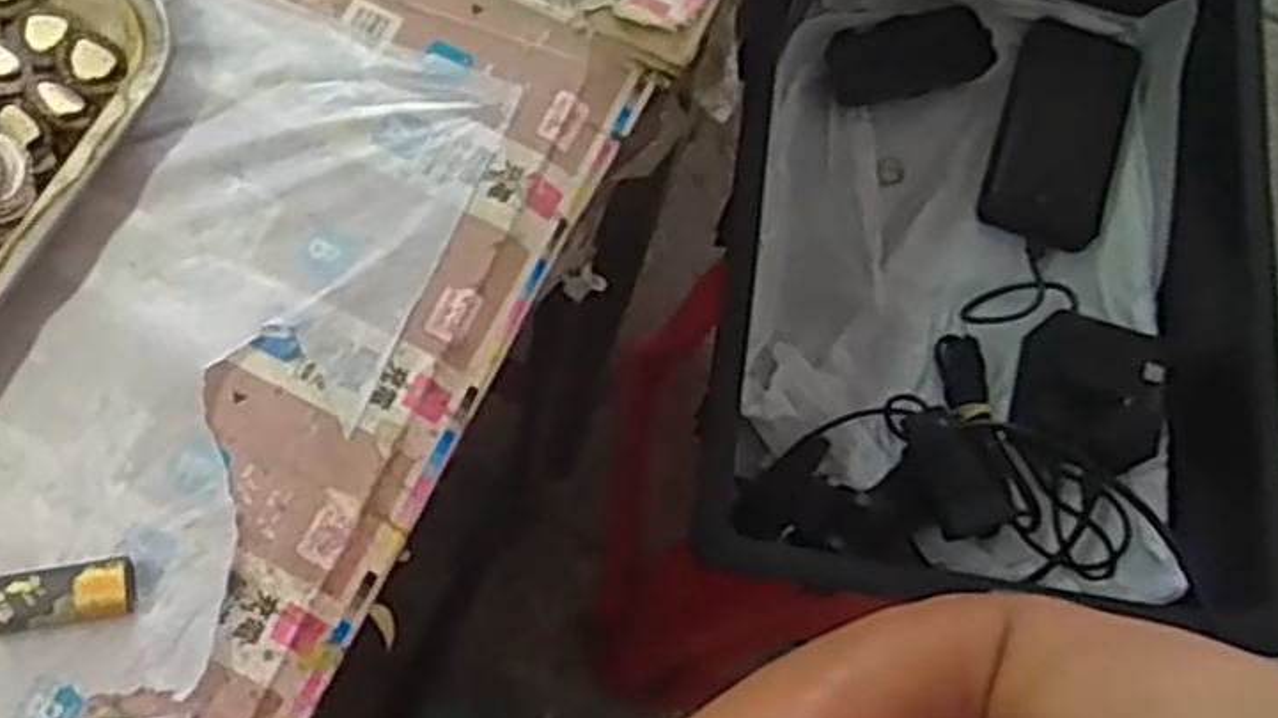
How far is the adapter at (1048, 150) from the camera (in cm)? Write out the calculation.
Opposite edges: (1088, 31), (1032, 249)
True size ~ 14.9 cm
Apparent size = sqrt((1088 - 1032)**2 + (249 - 31)**2) = 225 px
Focal length ~ 1170 px
Distance from the camera = focal length * true size / apparent size = 1170 * 14.9 / 225 = 77.5 cm
